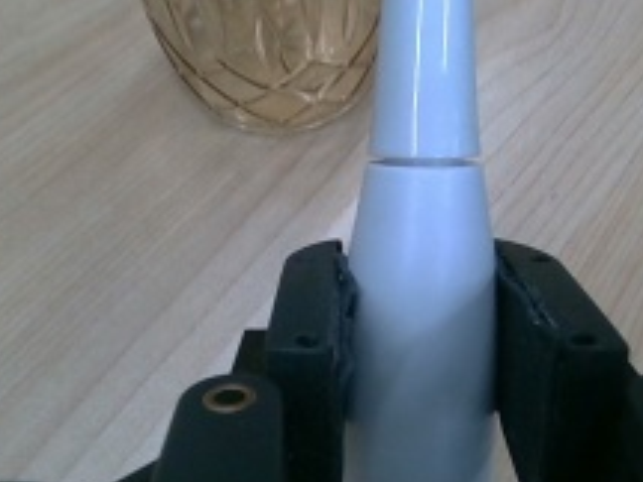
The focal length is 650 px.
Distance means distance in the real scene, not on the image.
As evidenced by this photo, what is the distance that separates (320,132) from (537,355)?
0.465 ft

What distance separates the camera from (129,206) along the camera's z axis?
201 millimetres

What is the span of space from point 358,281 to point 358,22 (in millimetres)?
106

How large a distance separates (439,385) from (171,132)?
146 millimetres

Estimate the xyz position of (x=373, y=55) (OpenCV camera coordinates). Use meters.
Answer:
(0.015, -0.054, 0.190)

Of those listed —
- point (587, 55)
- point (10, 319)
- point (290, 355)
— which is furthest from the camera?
point (587, 55)

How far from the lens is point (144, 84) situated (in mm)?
215

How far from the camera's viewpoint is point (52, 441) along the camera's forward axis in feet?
0.591

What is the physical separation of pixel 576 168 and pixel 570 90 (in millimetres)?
28

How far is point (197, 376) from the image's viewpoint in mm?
185

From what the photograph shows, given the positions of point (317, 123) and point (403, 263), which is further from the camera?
point (317, 123)

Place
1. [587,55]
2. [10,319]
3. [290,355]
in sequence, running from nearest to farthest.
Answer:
[290,355] → [10,319] → [587,55]

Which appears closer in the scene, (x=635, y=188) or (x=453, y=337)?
(x=453, y=337)

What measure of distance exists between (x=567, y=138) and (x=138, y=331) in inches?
5.75

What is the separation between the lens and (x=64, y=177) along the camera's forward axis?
20.5 cm

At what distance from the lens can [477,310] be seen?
9.1 cm

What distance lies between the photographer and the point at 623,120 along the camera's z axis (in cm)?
20.8

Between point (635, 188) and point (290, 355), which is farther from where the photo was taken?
point (635, 188)

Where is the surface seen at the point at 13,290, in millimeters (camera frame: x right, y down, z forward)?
(-91, 15, 194)

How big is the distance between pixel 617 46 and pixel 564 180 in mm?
55

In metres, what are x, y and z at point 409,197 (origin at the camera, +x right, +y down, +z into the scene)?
(0.012, -0.006, 0.091)

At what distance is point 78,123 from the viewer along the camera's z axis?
0.211m

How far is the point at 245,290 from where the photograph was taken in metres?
0.193
